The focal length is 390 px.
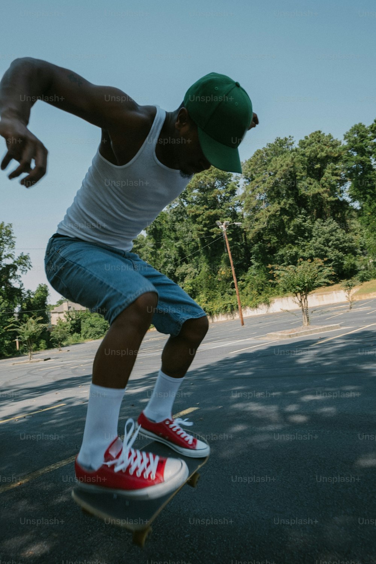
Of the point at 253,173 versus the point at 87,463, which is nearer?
the point at 87,463

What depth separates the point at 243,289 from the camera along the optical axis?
45.1 m

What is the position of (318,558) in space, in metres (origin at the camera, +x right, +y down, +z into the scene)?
(0.48, 1.03, 1.45)

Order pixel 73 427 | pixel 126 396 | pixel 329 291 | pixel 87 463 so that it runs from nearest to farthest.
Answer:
pixel 87 463
pixel 73 427
pixel 126 396
pixel 329 291

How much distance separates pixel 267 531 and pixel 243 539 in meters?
0.12

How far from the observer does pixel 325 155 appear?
153 feet

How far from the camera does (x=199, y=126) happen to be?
5.57ft

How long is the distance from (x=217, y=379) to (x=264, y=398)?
7.26ft

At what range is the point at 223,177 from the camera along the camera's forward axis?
4953 cm

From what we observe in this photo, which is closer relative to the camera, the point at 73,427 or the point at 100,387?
the point at 100,387

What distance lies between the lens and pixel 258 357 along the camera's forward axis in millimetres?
8969

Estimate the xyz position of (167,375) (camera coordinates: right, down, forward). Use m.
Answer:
(-0.12, 0.52, 2.15)

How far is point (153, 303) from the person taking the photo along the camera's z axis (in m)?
1.67

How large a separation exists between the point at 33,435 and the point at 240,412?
6.72ft

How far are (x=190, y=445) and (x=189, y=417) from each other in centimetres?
188

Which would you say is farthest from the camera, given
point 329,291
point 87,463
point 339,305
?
point 329,291

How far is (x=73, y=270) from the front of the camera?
5.83ft

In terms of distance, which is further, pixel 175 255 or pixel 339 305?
pixel 175 255

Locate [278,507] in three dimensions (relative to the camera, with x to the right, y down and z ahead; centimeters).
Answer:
(43, 107, 185)

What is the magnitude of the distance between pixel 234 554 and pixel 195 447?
540mm

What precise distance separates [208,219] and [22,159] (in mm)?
48077

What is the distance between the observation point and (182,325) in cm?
212

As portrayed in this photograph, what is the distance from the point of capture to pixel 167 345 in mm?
2197
